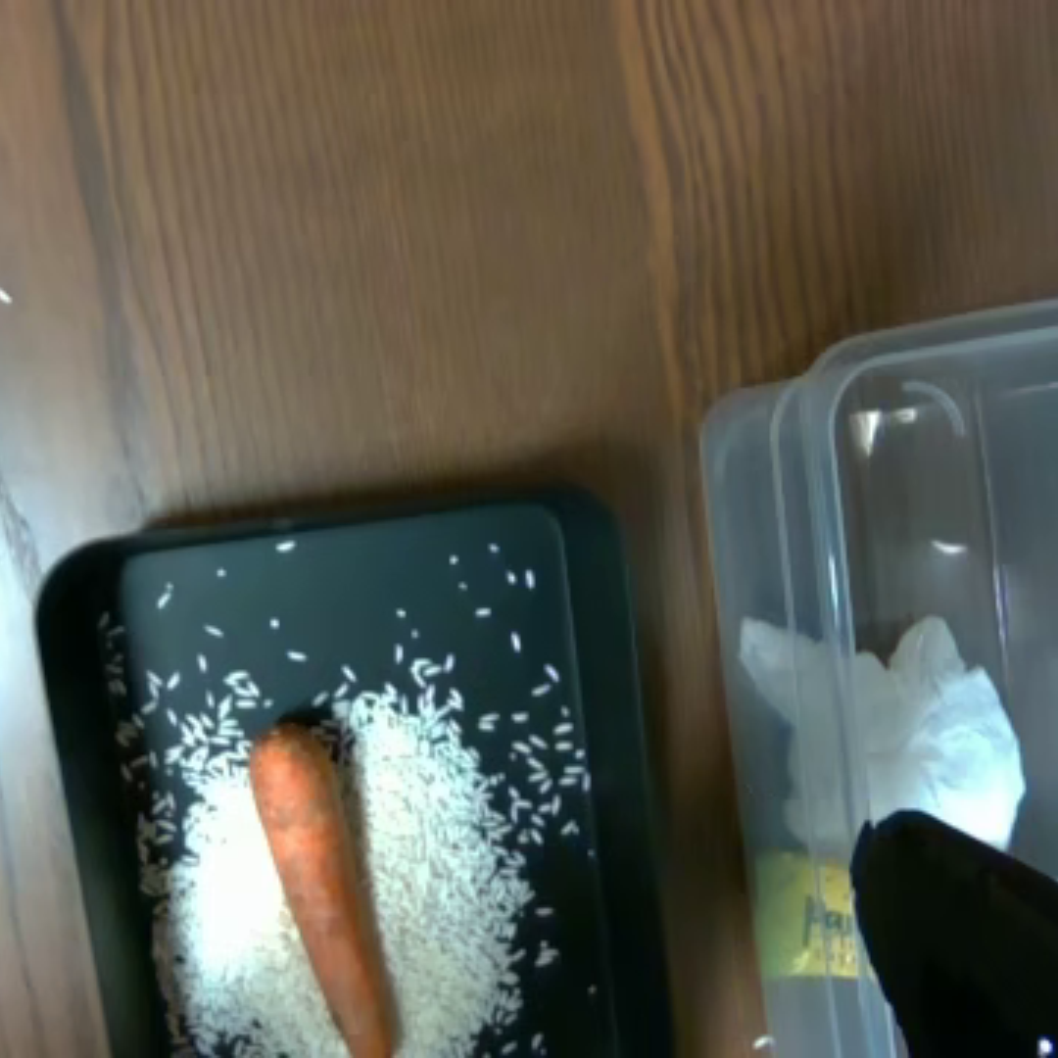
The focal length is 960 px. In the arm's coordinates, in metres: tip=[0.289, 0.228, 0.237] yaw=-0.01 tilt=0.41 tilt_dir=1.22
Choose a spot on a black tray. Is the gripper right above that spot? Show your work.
Black tray: pixel (354, 571)
Where the gripper would land: (306, 574)
Gap right in the image: about 0.016 m
Gap up in the image: about 0.001 m
Image right, in the arm's axes = (cos(yaw), sin(yaw)) = (cos(-0.01), sin(-0.01)) = (1.000, -0.010)
Image up, in the arm's axes = (-sin(yaw), cos(yaw)) = (0.010, 1.000)
Move = gap right * image right + gap up * image up = 0.016 * (1.000, -0.010) + 0.001 * (0.010, 1.000) = (0.016, 0.001) m
New position = tip + move = (0.289, 0.228) + (0.016, 0.001) = (0.305, 0.229) m
Length of the move = sqrt(0.016^2 + 0.001^2) = 0.016 m
Lined up (within 0.02 m)? 0.016 < 0.02, so yes
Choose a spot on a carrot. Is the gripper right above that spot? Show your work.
Carrot: pixel (295, 783)
Where the gripper would land: (306, 574)
Gap right in the image: about -0.005 m
Gap up in the image: about -0.067 m
Image right, in the arm's axes = (cos(yaw), sin(yaw)) = (cos(-0.01), sin(-0.01)) = (1.000, -0.010)
Image up, in the arm's axes = (-sin(yaw), cos(yaw)) = (0.010, 1.000)
Move = gap right * image right + gap up * image up = -0.005 * (1.000, -0.010) + (-0.067) * (0.010, 1.000) = (-0.006, -0.067) m
New position = tip + move = (0.289, 0.228) + (-0.006, -0.067) = (0.283, 0.161) m
Length of the move = sqrt((-0.006)^2 + (-0.067)^2) = 0.067 m
Lined up (within 0.02 m)? 0.067 >= 0.02, so no
